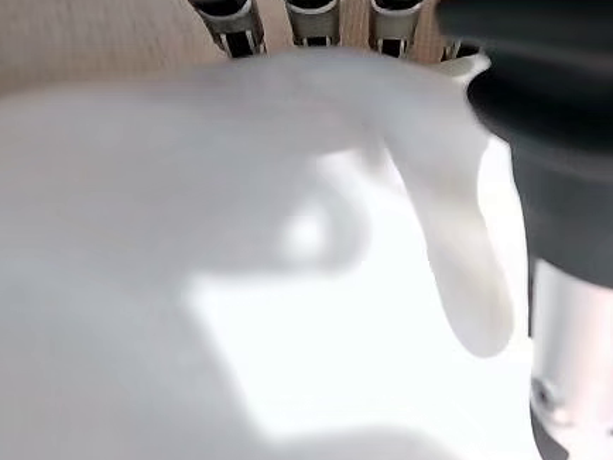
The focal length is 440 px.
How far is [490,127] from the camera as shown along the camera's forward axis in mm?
90

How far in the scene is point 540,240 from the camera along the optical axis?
96 millimetres

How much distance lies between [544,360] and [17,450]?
165mm

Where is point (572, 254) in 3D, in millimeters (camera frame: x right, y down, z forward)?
(56, 5, 91)

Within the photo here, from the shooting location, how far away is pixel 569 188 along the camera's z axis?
82mm

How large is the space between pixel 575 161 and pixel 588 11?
0.081 feet

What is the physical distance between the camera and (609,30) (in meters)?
0.061

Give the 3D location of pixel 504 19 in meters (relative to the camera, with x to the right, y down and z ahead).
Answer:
(0.033, -0.035, 0.070)

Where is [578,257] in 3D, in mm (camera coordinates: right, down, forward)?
(57, 6, 90)

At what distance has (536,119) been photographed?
3.11 inches

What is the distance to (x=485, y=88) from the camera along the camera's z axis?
0.288 feet

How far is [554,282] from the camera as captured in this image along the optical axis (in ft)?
0.325

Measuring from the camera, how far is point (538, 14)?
0.066 metres

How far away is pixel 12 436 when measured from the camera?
14.4cm
